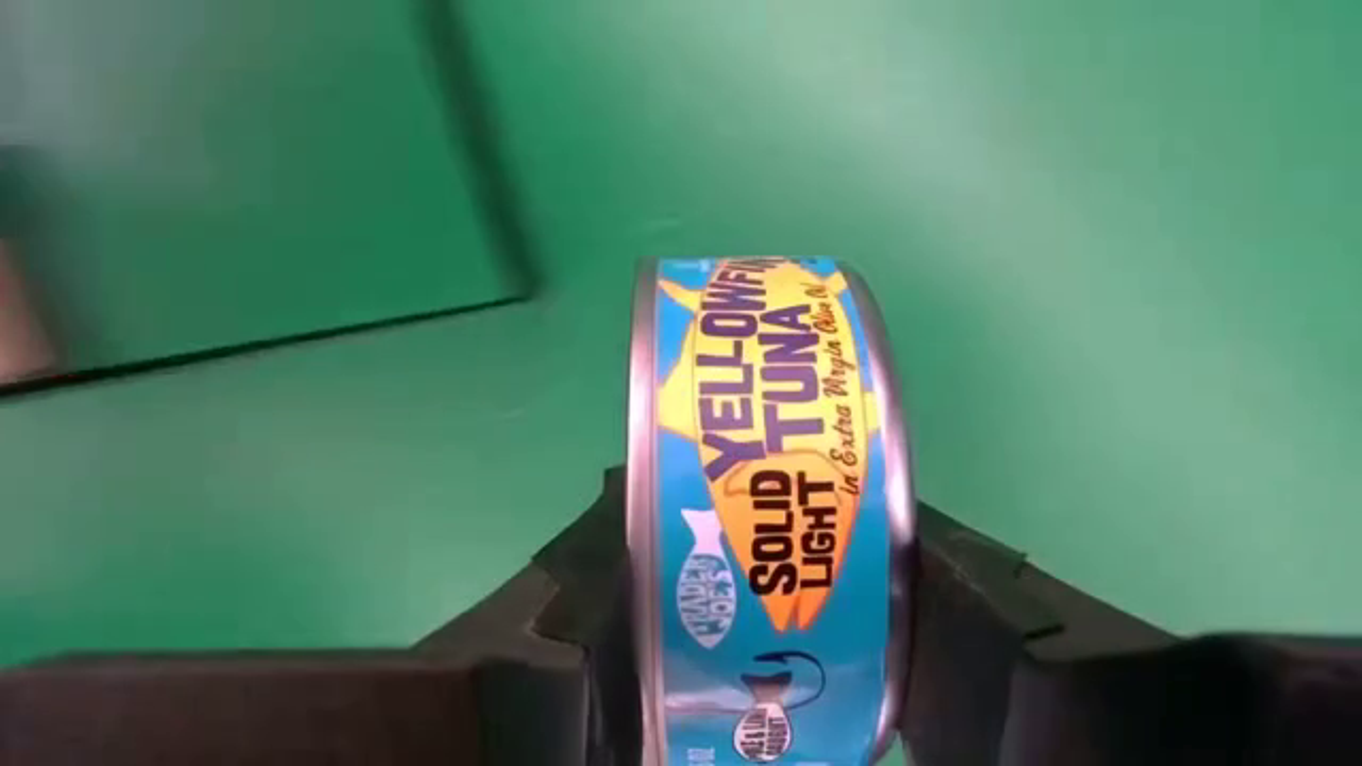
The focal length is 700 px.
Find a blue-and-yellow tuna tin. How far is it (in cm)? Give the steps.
Location: (771, 460)
Edges: (628, 511), (911, 511)
Apparent span = 911 - 628 = 283 px
True span ≈ 3.3 cm
Depth = focal length * true span / apparent span = 700 * 3.3 / 283 = 8.2 cm
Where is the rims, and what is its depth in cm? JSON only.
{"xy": [645, 530], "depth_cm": 7.8}
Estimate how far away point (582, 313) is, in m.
0.225
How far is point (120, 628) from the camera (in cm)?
30.5
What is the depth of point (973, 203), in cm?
19.0
